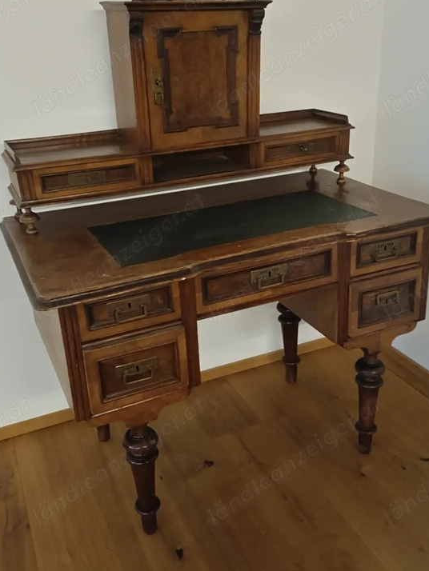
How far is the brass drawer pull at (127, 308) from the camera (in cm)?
126.8
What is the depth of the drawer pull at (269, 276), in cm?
143.3
